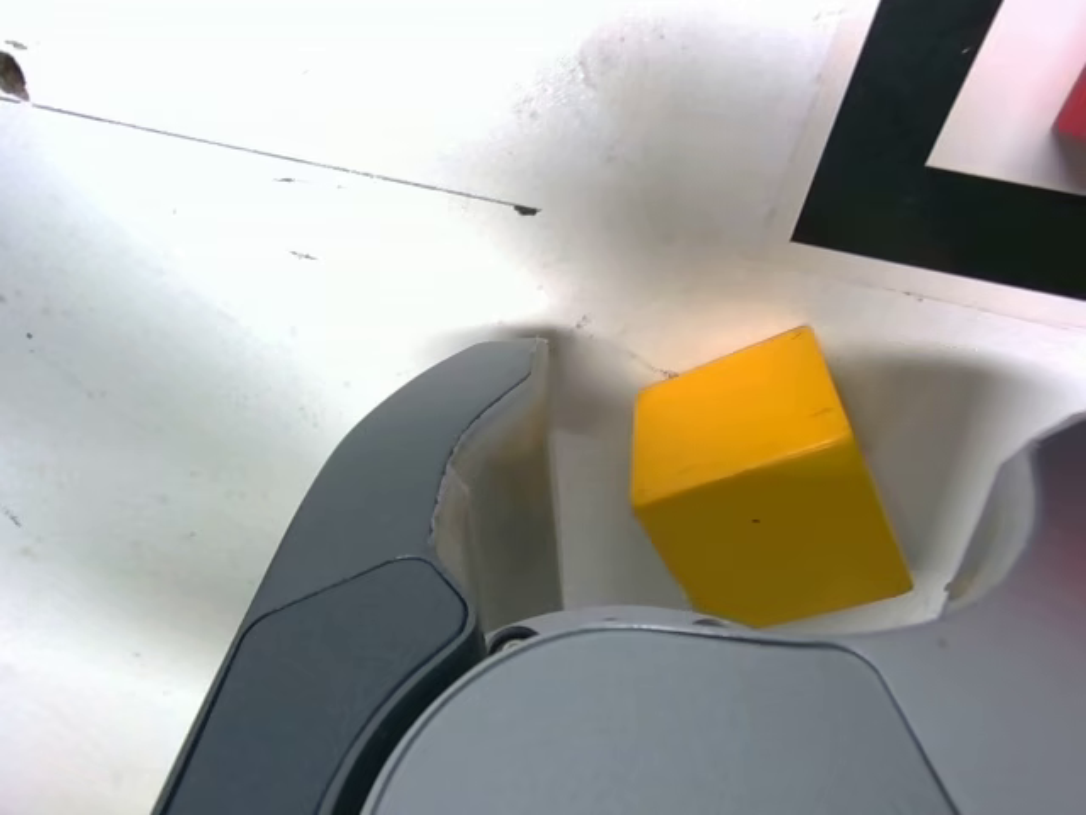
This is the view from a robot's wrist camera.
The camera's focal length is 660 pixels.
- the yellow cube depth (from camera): 11 cm
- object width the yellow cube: 4 cm
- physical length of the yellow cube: 5 cm
